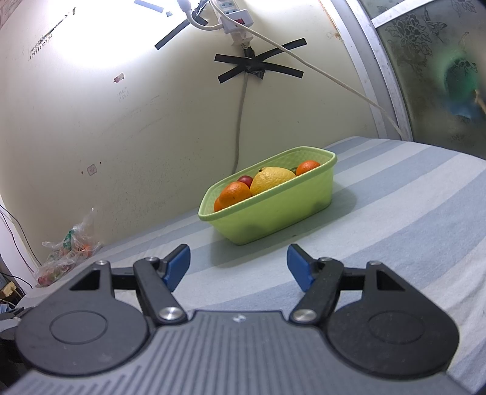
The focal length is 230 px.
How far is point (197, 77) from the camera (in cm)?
46.5
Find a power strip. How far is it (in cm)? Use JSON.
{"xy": [234, 18], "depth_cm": 36.2}
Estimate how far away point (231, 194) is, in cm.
25.6
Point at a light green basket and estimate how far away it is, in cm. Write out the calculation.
Location: (273, 219)
Edges: (209, 223), (333, 167)
Apparent size = sqrt((333 - 209)^2 + (223 - 167)^2) = 136 px
Real size ≈ 14.5 cm
Distance = focal length * real size / apparent size = 230 * 14.5 / 136 = 24.5 cm
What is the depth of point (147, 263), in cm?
9.3
